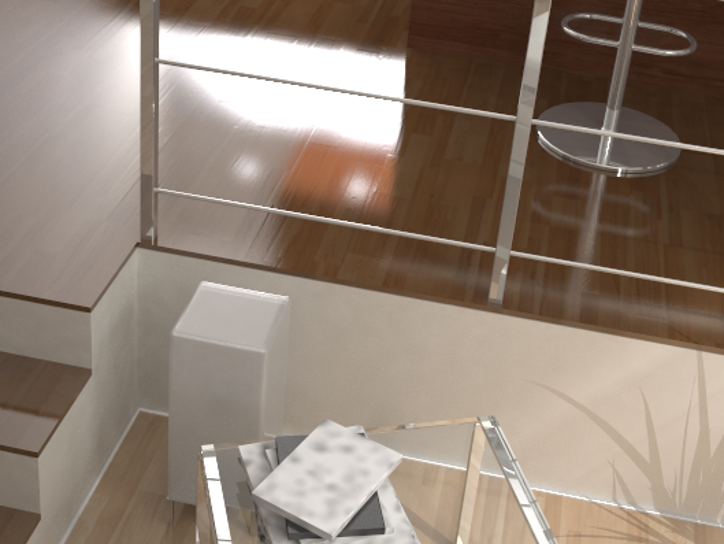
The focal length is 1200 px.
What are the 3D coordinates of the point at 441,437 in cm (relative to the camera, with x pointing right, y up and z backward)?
(14, -30, -223)

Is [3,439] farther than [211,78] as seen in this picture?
No

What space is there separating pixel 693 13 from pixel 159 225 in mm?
1690

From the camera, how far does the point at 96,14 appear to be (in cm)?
361

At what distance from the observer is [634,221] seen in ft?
9.28

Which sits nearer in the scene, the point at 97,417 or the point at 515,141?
the point at 515,141

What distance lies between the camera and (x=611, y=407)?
257 centimetres

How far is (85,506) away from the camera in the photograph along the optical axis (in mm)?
2566

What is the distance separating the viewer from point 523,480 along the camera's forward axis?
2153 millimetres

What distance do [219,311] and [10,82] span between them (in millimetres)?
1196

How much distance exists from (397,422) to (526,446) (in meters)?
0.28

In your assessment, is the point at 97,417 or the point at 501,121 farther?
the point at 501,121

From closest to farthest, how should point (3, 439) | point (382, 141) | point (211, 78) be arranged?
point (3, 439), point (382, 141), point (211, 78)

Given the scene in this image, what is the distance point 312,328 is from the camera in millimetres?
2612

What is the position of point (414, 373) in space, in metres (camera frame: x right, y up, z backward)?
(0.11, -0.21, -2.62)

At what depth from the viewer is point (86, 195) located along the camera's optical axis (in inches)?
107

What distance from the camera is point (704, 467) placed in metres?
2.60

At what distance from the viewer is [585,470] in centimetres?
267

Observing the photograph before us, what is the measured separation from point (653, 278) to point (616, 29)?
4.12ft

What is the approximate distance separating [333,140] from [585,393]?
3.07ft

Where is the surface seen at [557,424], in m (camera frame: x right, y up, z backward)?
(0.42, -0.32, -2.62)

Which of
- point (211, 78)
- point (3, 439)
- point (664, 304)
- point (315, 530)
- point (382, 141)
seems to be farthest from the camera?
point (211, 78)

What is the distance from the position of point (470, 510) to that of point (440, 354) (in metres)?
0.55
